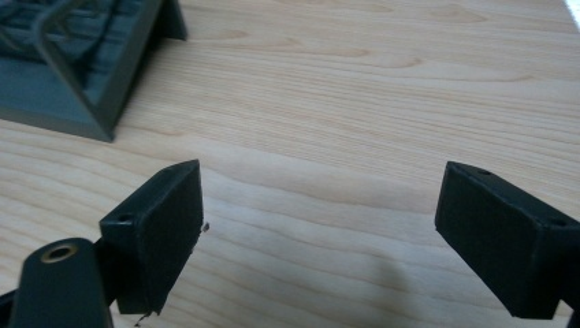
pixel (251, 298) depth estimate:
111 mm
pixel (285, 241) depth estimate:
124 mm
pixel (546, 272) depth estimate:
62 mm
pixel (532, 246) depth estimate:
62 mm
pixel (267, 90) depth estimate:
174 mm
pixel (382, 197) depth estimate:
135 mm
